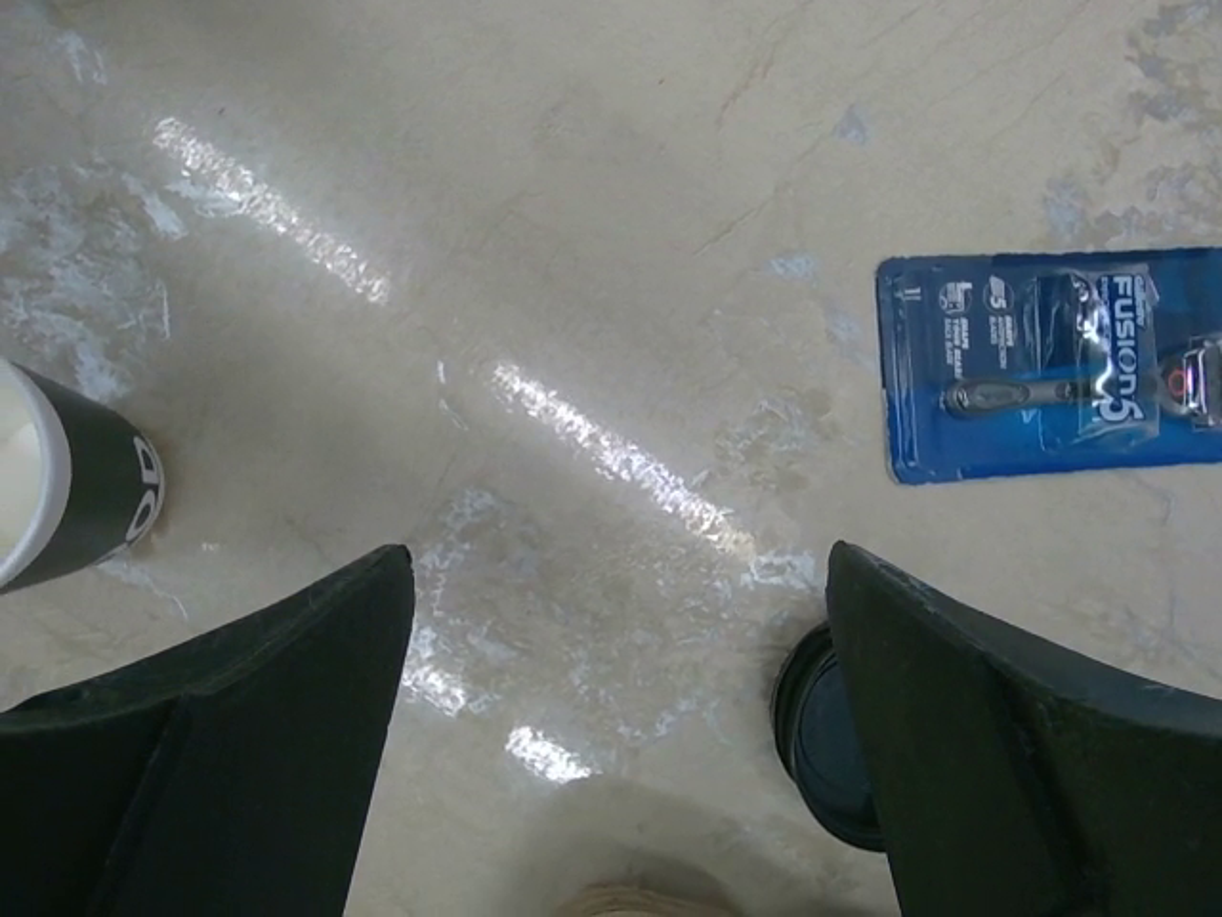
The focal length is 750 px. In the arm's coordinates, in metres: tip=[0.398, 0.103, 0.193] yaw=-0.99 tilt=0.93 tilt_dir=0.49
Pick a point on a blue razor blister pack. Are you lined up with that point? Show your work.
Blue razor blister pack: pixel (1041, 392)
Where the gripper would land if lowered straight down: (572, 530)
Offset right in the image ≈ 0.216 m
Offset up in the image ≈ 0.064 m
Image right, in the arm's axes = (cos(yaw), sin(yaw)) = (cos(-0.99), sin(-0.99)) = (0.549, -0.836)
Image up, in the arm's axes = (-sin(yaw), cos(yaw)) = (0.836, 0.549)
Move = offset right · image right + offset up · image up = 0.216 · (0.549, -0.836) + 0.064 · (0.836, 0.549) = (0.172, -0.145) m
New position = tip + move = (0.398, 0.103) + (0.172, -0.145) = (0.570, -0.042) m
Length of the move = √(0.172² + (-0.145)²) = 0.225 m
Lined up (within 0.02 m)? 0.225 ≥ 0.02, so no
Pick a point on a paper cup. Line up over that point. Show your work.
Paper cup: pixel (67, 488)
Where the gripper would land if lowered straight down: (572, 530)
Offset right in the image ≈ -0.144 m
Offset up in the image ≈ 0.016 m
Image right, in the arm's axes = (cos(yaw), sin(yaw)) = (cos(-0.99), sin(-0.99)) = (0.549, -0.836)
Image up, in the arm's axes = (-sin(yaw), cos(yaw)) = (0.836, 0.549)
Move = offset right · image right + offset up · image up = -0.144 · (0.549, -0.836) + 0.016 · (0.836, 0.549) = (-0.066, 0.129) m
New position = tip + move = (0.398, 0.103) + (-0.066, 0.129) = (0.332, 0.232) m
Length of the move = √((-0.066)² + 0.129²) = 0.145 m
Already lined up (within 0.02 m)? 0.145 ≥ 0.02, so no
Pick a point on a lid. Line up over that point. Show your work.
Lid: pixel (818, 736)
Where the gripper would land if lowered straight down: (572, 530)
Offset right in the image ≈ 0.098 m
Offset up in the image ≈ -0.082 m
Image right, in the arm's axes = (cos(yaw), sin(yaw)) = (cos(-0.99), sin(-0.99)) = (0.549, -0.836)
Image up, in the arm's axes = (-sin(yaw), cos(yaw)) = (0.836, 0.549)
Move = offset right · image right + offset up · image up = 0.098 · (0.549, -0.836) + (-0.082) · (0.836, 0.549) = (-0.015, -0.127) m
New position = tip + move = (0.398, 0.103) + (-0.015, -0.127) = (0.383, -0.024) m
Length of the move = √((-0.015)² + (-0.127)²) = 0.128 m
Already lined up (within 0.02 m)? 0.128 ≥ 0.02, so no
